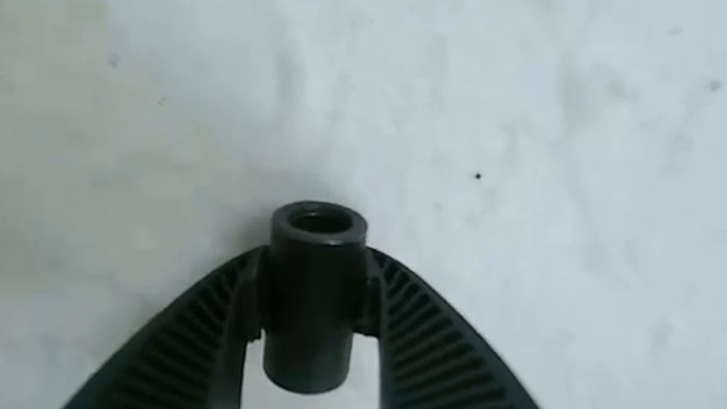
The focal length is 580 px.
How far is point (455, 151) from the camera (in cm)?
13.6
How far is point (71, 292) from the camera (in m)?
0.14
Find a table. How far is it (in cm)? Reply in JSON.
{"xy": [521, 32], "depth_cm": 13.0}
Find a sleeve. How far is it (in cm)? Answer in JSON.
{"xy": [311, 318], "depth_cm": 11.8}
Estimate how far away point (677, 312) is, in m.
0.15
